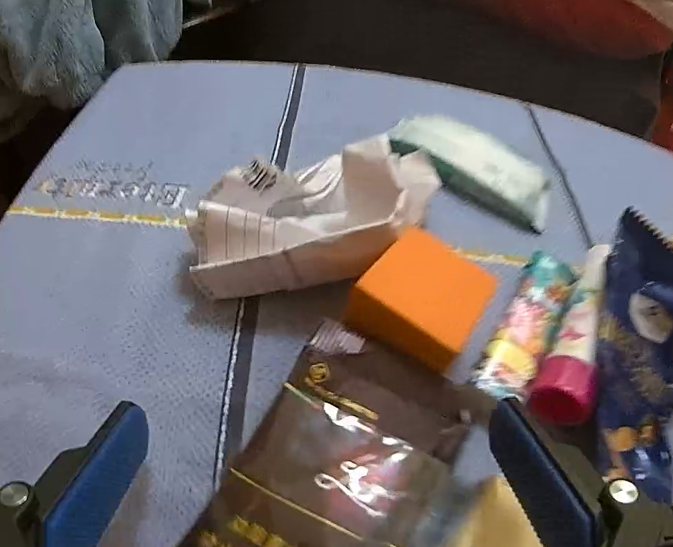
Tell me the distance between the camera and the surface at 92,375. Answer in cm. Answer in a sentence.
The camera is separated from the surface at 92,375 by 13.3 centimetres.
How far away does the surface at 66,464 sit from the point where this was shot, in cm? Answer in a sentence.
The depth of the surface at 66,464 is 7.2 centimetres.
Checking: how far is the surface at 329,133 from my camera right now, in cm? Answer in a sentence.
In camera coordinates, the surface at 329,133 has a depth of 22.6 centimetres.
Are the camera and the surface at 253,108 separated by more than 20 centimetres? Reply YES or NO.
YES
